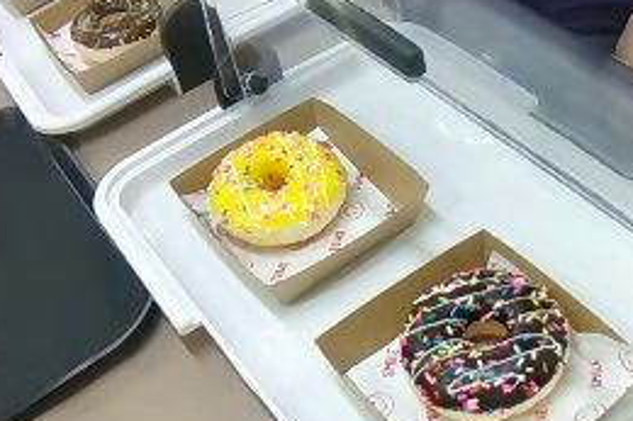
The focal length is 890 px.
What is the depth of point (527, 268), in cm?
50.2
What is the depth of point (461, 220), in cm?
55.8
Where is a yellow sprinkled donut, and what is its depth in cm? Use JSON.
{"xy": [278, 186], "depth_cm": 58.3}
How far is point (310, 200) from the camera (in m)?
0.545
